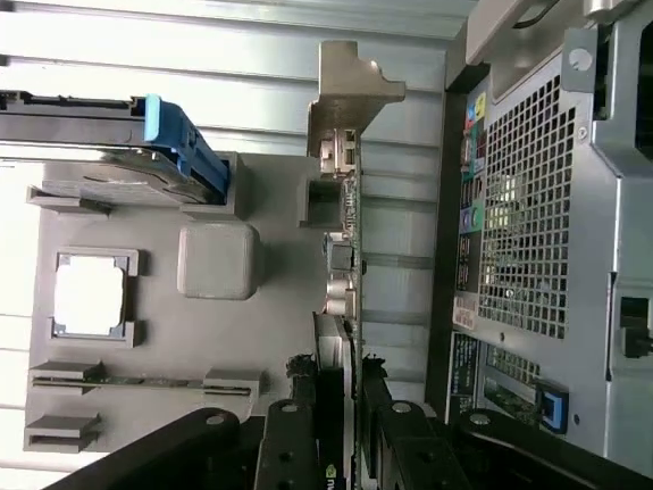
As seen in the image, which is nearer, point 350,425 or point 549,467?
point 549,467

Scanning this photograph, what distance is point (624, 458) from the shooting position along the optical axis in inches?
5.77

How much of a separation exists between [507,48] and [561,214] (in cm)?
12.5

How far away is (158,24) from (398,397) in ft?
1.043

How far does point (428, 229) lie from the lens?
318mm

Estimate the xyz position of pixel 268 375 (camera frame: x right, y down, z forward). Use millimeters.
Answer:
(-40, 89, 304)

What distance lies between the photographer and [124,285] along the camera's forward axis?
290mm

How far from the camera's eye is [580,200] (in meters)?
0.170

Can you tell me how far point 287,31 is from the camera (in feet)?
1.056

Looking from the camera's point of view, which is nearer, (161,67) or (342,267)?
(342,267)

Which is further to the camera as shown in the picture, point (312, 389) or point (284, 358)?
point (284, 358)

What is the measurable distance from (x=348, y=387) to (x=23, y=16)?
1.195ft

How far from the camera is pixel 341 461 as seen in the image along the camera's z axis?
0.129 metres

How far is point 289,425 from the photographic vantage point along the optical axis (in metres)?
0.099

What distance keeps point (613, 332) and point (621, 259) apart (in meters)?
0.024

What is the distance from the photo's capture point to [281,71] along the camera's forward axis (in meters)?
0.320

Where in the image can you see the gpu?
(340,250)

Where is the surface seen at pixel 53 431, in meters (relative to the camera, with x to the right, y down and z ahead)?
(-0.172, 0.118, 0.274)
